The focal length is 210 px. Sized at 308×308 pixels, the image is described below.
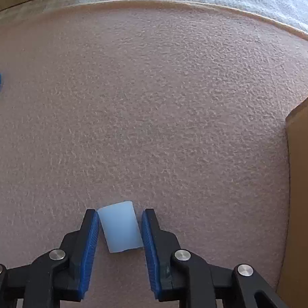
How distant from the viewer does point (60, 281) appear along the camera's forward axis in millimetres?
60

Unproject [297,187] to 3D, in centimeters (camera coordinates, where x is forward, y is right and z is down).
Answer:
(11.5, 9.9, 2.1)

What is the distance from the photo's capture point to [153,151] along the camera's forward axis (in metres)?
0.136

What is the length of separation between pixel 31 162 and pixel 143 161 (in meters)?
0.084

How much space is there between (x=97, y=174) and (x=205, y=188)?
70 mm

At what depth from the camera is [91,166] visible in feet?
0.442

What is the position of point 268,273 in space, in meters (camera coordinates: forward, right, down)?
(0.113, 0.085, 0.081)

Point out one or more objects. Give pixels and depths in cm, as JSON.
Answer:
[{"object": "pink tabletop", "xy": [151, 89], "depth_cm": 14.8}, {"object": "white cylinder", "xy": [119, 226], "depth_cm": 11.5}]

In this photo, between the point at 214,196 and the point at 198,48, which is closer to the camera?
the point at 214,196

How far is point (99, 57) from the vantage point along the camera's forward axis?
15.9cm

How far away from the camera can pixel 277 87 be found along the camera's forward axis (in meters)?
0.148

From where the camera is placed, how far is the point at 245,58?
155 mm

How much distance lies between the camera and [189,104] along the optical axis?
14.5cm

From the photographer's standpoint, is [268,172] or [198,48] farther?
[198,48]

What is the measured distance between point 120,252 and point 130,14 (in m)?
0.207

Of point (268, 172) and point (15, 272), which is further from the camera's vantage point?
point (268, 172)

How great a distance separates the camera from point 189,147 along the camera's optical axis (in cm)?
13.7

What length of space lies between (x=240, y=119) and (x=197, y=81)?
1.70 inches
